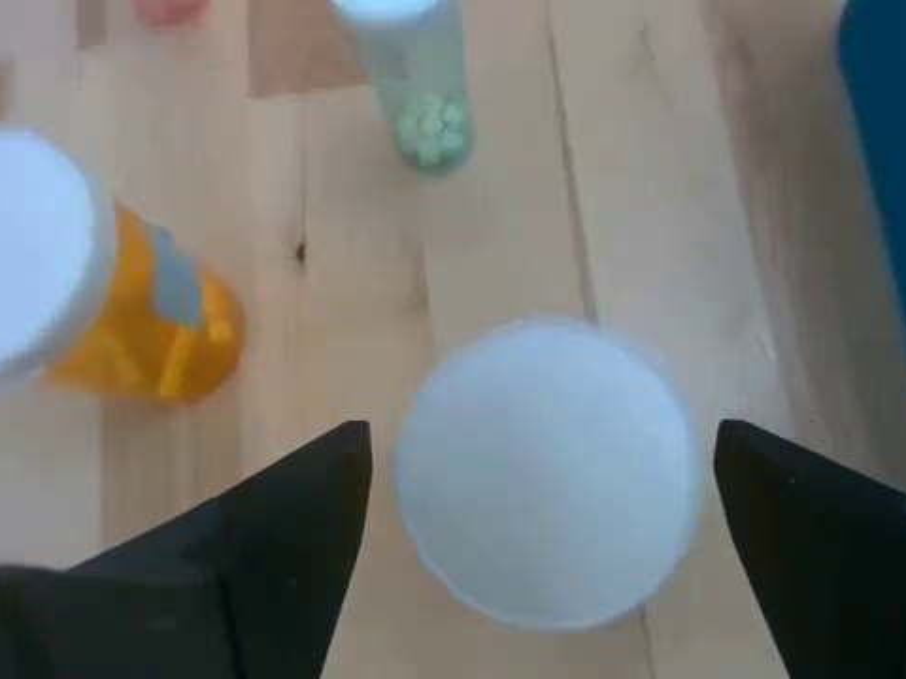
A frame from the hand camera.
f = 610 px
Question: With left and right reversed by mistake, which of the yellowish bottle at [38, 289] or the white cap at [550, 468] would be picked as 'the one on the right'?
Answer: the yellowish bottle

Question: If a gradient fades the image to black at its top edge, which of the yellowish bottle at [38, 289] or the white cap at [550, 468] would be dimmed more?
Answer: the yellowish bottle

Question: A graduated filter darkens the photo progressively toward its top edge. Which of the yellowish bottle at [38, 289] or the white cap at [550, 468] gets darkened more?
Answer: the yellowish bottle

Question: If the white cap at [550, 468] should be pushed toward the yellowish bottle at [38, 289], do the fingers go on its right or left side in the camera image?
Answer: right

